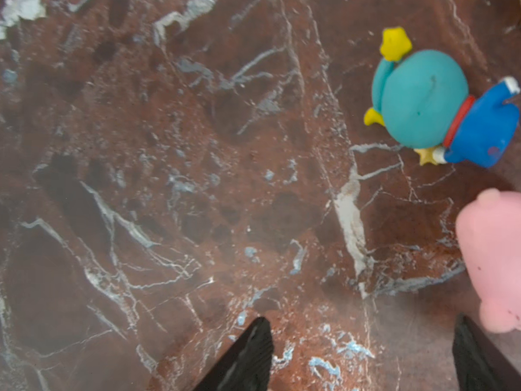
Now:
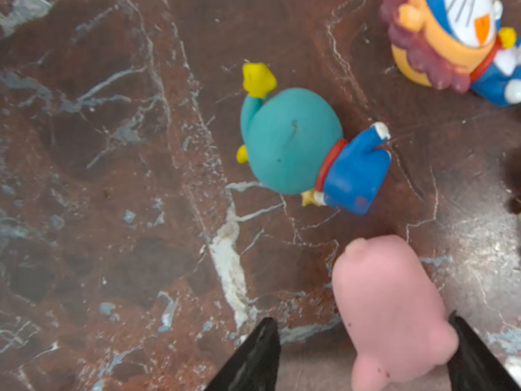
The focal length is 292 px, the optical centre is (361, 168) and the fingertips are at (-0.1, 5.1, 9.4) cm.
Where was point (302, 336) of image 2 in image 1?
[415, 287]
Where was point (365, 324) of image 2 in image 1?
[495, 267]
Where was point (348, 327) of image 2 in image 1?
[476, 272]
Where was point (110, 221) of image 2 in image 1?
[254, 179]
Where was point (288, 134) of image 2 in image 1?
[428, 88]
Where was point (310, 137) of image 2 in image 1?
[445, 92]
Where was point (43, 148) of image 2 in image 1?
[206, 119]
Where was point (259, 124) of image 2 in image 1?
[397, 83]
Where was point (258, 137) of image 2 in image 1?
[396, 94]
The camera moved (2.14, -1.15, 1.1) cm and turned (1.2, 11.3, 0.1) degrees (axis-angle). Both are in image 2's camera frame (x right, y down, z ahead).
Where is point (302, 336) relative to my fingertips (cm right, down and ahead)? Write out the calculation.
Match in image 1: (415, 287)
Lens distortion: small
Corrected for the turn = (415, 287) rotated by (-1.2, -11.3, -0.1) degrees = (357, 292)
Parallax in x = 357 - 302 = 55 px
Pixels from centre = 357 - 361 = -4 px
Depth = (focal length · move right - pixels from centre · move ahead) / parallax = (292 · 2.14 - (-4) · 1.1) / 55 = (624.88 - (-4.4)) / 55 = 629.28 / 55 = 11.4 cm
Right of the camera ≈ -2.3 cm
Down from the camera ≈ 6.2 cm
Offset = (right, down, depth) - fingertips = (-2.3, 6.2, 11.4) - (-0.1, 5.1, 9.4) = (-2.2, 1.1, 2.0) cm
Would closing now pinch that exact spot? no
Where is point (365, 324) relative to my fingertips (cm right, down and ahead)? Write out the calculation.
Match in image 1: (495, 267)
Lens distortion: small
Corrected for the turn = (495, 267) rotated by (-1.2, -11.3, -0.1) degrees = (431, 267)
Parallax in x = 431 - 365 = 66 px
Pixels from centre = 431 - 361 = 70 px
Depth = (focal length · move right - pixels from centre · move ahead) / parallax = (292 · 2.14 - 70 · 1.1) / 66 = (624.88 - 77) / 66 = 547.88 / 66 = 8.3 cm
Right of the camera ≈ 0.1 cm
Down from the camera ≈ 4.2 cm
Offset = (right, down, depth) - fingertips = (0.1, 4.2, 8.3) - (-0.1, 5.1, 9.4) = (0.2, -0.9, -1.1) cm
Would closing now pinch that exact spot? maybe
